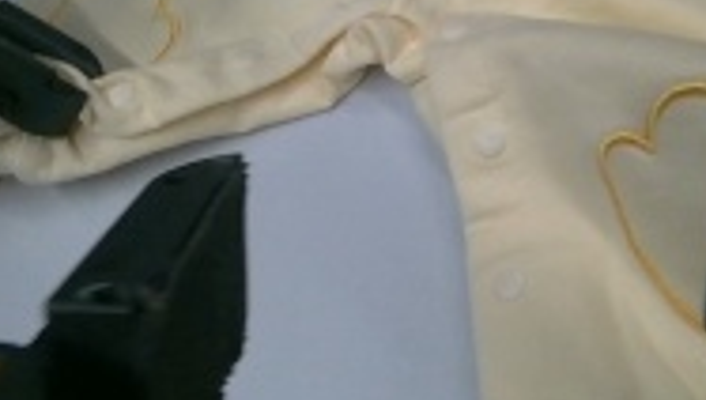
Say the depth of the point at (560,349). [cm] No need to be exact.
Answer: That's 19 centimetres.
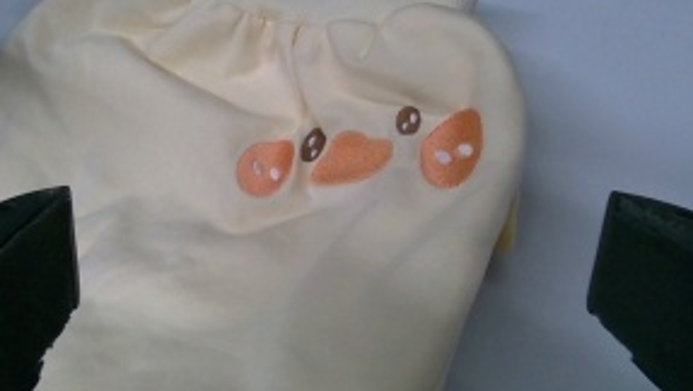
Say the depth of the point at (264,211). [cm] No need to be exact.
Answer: That's 21 centimetres.
